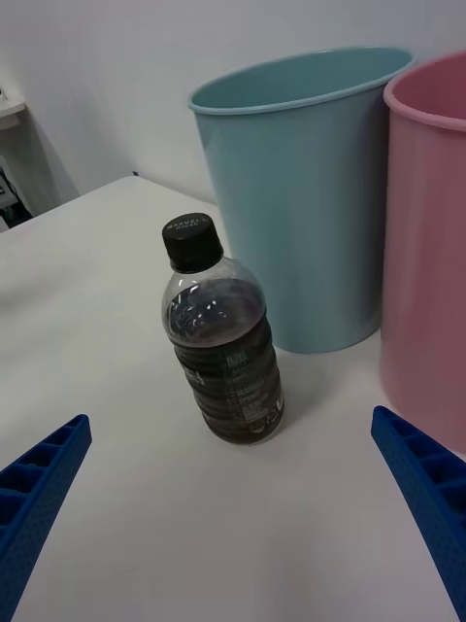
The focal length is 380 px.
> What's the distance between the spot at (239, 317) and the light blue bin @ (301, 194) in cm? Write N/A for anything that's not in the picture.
9.8
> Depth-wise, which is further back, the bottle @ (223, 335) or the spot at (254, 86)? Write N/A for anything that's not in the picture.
spot at (254, 86)
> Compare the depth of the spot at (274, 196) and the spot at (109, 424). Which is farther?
spot at (109, 424)
